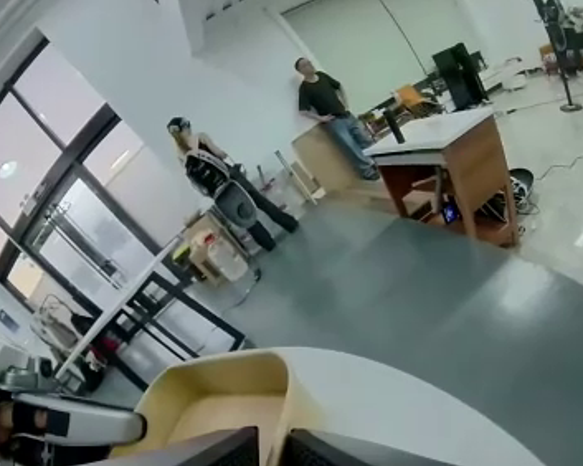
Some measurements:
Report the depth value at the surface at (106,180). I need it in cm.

315.4 cm

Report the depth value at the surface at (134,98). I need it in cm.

284.7 cm

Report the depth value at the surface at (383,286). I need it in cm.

116.1 cm

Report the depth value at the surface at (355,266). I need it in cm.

145.2 cm

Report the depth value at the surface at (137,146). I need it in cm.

319.5 cm

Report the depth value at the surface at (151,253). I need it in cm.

348.0 cm

